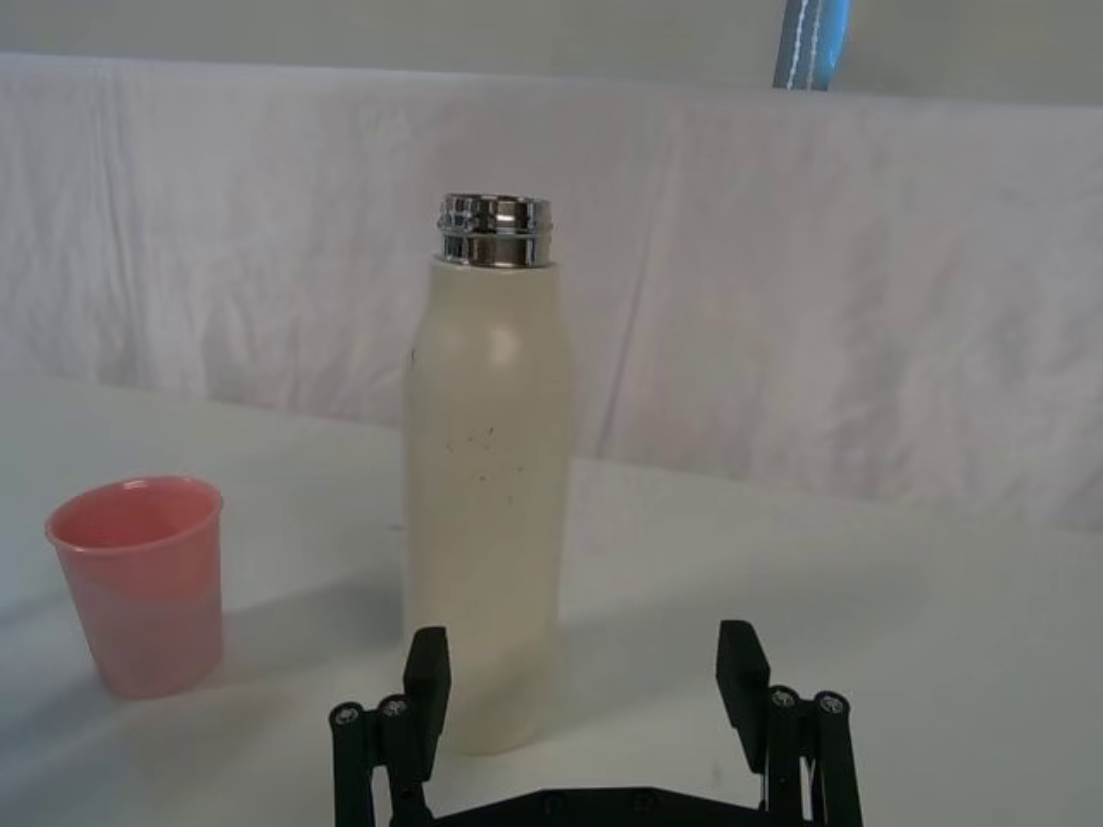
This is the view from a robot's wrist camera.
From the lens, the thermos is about 24.6 cm away.
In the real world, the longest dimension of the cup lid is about 10.0 cm.
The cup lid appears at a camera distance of 28.0 cm.
